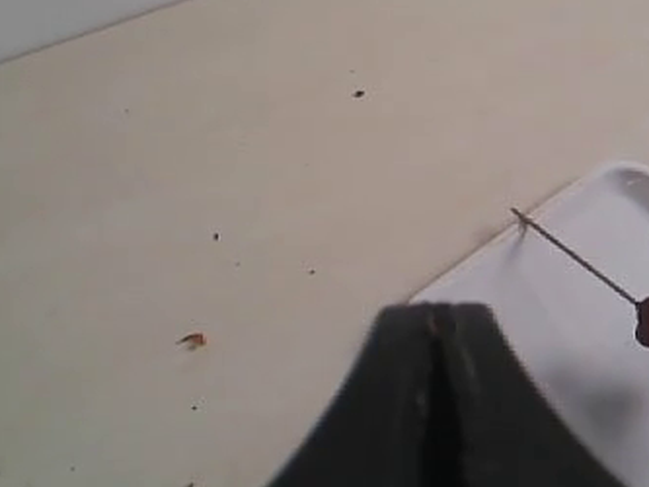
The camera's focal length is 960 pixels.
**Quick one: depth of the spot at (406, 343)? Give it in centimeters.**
Its depth is about 10.5 cm.

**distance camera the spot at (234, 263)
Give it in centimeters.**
It's 50.2 cm away.

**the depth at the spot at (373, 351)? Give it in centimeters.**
Maybe 10.4 cm.

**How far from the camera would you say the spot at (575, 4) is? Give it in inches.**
That's 23.7 in.

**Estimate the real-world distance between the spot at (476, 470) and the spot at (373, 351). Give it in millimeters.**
Looks like 25 mm.

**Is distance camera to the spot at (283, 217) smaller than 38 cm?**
No

